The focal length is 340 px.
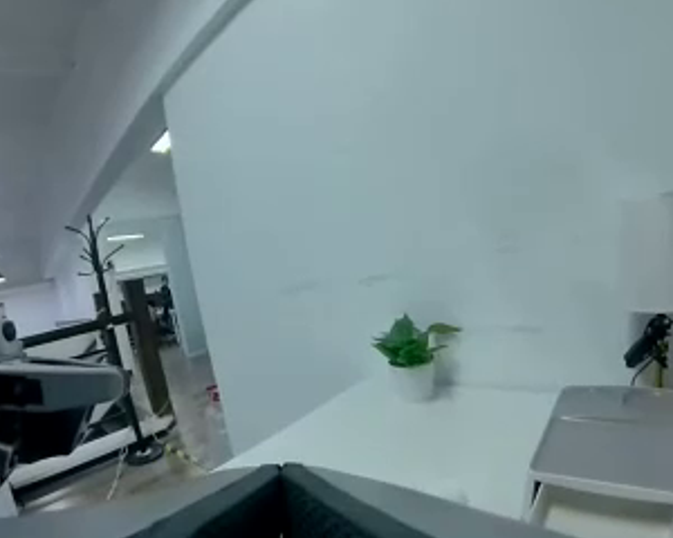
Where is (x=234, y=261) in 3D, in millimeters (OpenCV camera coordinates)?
(-417, -36, 1342)

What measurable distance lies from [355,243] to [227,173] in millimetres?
658

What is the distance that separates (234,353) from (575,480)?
136.2 cm

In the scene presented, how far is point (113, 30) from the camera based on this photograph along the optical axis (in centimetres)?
175.0

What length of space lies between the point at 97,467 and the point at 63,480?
265mm

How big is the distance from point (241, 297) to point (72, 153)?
2809 millimetres

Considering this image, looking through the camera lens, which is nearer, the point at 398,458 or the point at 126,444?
the point at 398,458

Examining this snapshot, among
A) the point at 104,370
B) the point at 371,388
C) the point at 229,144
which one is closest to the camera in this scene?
the point at 104,370

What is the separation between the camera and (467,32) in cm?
68.8

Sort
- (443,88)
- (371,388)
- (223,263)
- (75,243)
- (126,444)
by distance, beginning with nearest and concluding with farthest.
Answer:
1. (443,88)
2. (371,388)
3. (223,263)
4. (126,444)
5. (75,243)

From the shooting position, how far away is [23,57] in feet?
6.709

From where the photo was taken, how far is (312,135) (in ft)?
3.284

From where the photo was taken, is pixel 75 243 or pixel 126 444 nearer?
pixel 126 444

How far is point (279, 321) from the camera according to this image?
1.214m

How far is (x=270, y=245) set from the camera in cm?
118.6

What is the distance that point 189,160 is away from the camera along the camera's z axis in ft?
4.802

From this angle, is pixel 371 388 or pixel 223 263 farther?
pixel 223 263

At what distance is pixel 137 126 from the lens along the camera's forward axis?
69.62 inches

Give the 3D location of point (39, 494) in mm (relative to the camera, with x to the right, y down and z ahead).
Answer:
(-1939, 1497, 1425)

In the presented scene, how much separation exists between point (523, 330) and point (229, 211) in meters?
1.098

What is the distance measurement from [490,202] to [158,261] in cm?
502.3

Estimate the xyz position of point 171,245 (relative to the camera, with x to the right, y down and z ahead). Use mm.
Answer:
(-2468, -389, 4701)

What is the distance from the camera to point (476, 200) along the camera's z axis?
74.5 cm
